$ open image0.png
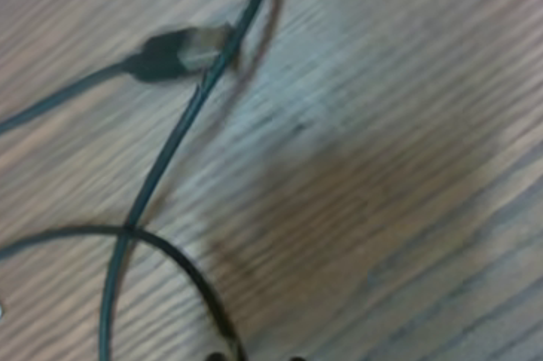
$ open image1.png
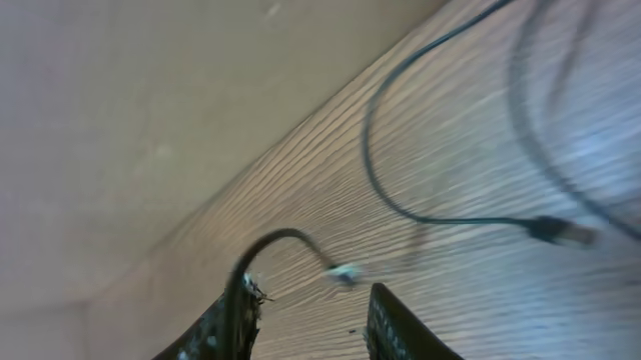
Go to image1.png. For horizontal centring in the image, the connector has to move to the left.
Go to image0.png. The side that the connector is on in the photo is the left.
